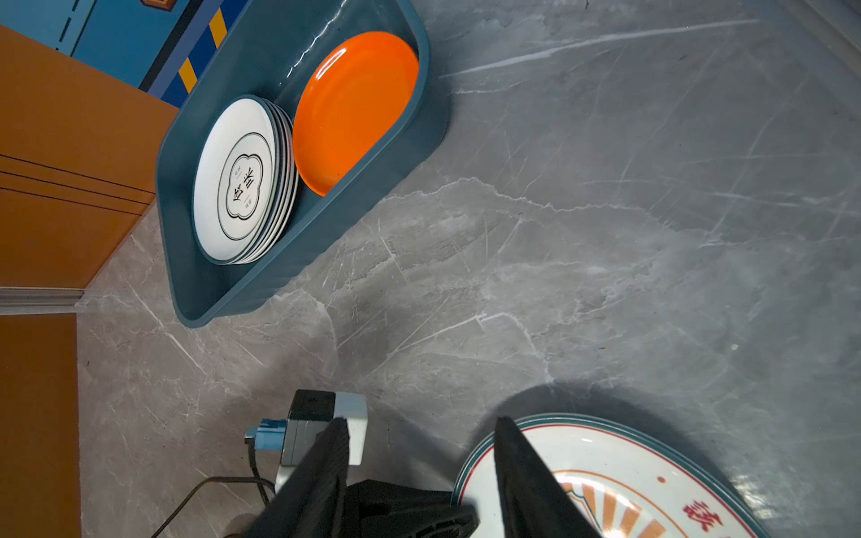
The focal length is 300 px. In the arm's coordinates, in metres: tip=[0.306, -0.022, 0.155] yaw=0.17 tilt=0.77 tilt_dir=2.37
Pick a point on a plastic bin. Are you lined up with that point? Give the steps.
Plastic bin: pixel (282, 36)
Spot straight below the gripper: (516, 359)
Gap right in the image ≈ -0.227 m
Gap up in the image ≈ 0.310 m
Image right, in the arm's axes = (cos(yaw), sin(yaw)) = (cos(0.17), sin(0.17)) = (0.986, 0.169)
Image up, in the arm's axes = (-sin(yaw), cos(yaw)) = (-0.169, 0.986)
Move = gap right * image right + gap up * image up = -0.227 * (0.986, 0.169) + 0.310 * (-0.169, 0.986) = (-0.276, 0.267) m
New position = tip + move = (0.306, -0.022) + (-0.276, 0.267) = (0.030, 0.245) m
Length of the move = sqrt((-0.276)^2 + 0.267^2) = 0.384 m
Lined up (within 0.02 m)? 0.384 >= 0.02, so no
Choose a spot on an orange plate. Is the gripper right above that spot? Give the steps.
Orange plate: pixel (360, 86)
Spot straight below the gripper: (516, 359)
Gap right in the image ≈ -0.134 m
Gap up in the image ≈ 0.234 m
Image right, in the arm's axes = (cos(yaw), sin(yaw)) = (cos(0.17), sin(0.17)) = (0.986, 0.169)
Image up, in the arm's axes = (-sin(yaw), cos(yaw)) = (-0.169, 0.986)
Move = gap right * image right + gap up * image up = -0.134 * (0.986, 0.169) + 0.234 * (-0.169, 0.986) = (-0.172, 0.208) m
New position = tip + move = (0.306, -0.022) + (-0.172, 0.208) = (0.134, 0.186) m
Length of the move = sqrt((-0.172)^2 + 0.208^2) = 0.270 m
Lined up (within 0.02 m)? 0.270 >= 0.02, so no
